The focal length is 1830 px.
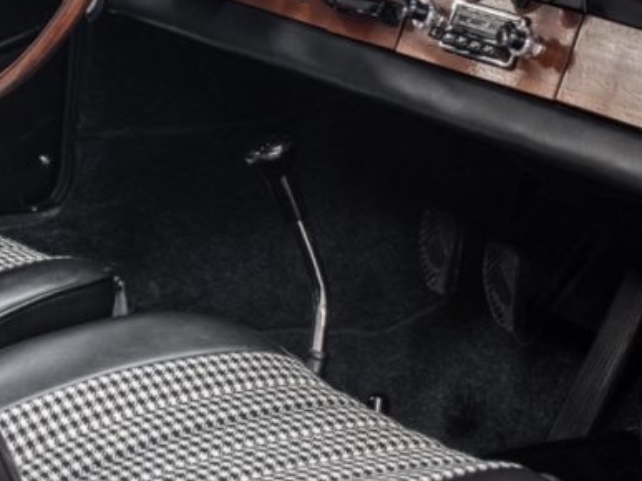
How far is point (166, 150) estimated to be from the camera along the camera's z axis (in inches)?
118

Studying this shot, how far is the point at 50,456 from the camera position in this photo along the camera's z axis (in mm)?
1831

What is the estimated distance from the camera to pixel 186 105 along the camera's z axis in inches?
118

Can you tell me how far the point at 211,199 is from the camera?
2.97 metres

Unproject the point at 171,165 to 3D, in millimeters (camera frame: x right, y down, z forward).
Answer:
(-245, -124, 2994)

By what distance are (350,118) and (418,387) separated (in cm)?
43

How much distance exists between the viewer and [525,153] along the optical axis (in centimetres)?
220

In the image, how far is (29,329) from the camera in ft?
7.23

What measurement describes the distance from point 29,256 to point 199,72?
707mm

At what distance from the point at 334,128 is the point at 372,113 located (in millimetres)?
78

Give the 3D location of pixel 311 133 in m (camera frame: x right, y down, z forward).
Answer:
(-0.02, -0.17, 2.92)

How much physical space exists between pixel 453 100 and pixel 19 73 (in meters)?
0.54

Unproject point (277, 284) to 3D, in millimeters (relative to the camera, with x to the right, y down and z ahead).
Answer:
(-69, 70, 2930)

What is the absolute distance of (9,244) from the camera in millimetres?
2412

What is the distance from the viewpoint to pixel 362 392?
2.79 m

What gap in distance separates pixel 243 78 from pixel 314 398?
1.11 m

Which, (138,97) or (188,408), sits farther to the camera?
(138,97)

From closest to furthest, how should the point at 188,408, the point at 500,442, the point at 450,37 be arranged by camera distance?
the point at 188,408
the point at 450,37
the point at 500,442

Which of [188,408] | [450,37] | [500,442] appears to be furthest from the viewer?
[500,442]

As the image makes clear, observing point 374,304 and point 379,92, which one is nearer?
point 379,92

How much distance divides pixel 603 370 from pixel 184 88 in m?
0.87

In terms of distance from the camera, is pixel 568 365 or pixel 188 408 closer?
pixel 188 408

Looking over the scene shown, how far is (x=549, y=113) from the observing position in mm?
2150
